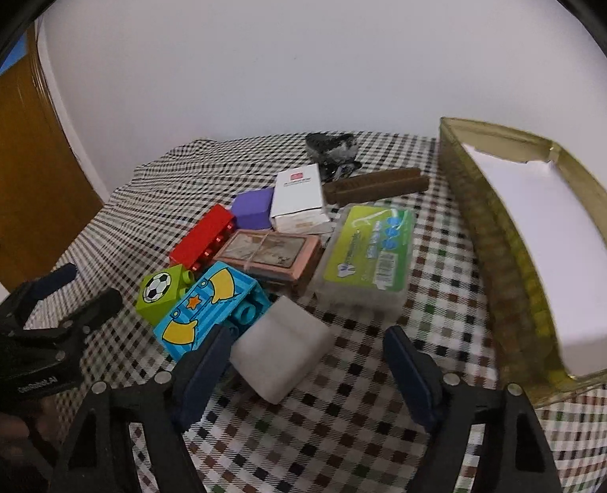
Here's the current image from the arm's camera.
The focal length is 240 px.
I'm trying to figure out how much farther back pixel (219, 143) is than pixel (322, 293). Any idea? The gap is 0.331 metres.
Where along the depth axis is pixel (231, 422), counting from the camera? Close to 0.100 metres.
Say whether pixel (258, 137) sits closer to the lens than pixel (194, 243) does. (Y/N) N.
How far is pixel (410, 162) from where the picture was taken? 0.249 metres.
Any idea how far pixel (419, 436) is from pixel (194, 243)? Estimated: 0.191 metres.
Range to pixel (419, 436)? Roughly 0.077 metres.
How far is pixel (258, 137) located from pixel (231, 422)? Around 0.444 metres, point to point.
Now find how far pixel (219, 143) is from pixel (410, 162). My estimate is 0.388 metres.
